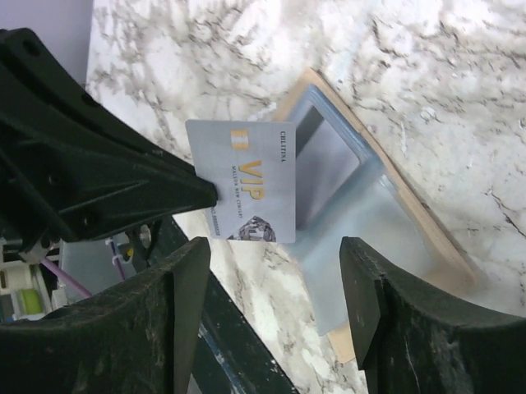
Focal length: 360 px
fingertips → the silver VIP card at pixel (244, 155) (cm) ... 5
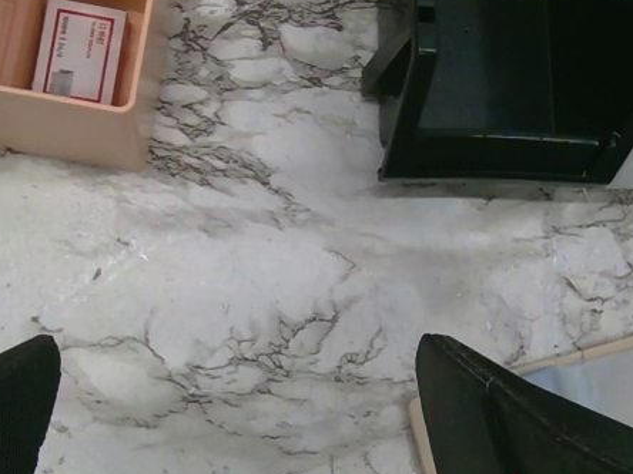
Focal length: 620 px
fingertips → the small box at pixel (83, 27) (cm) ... 21
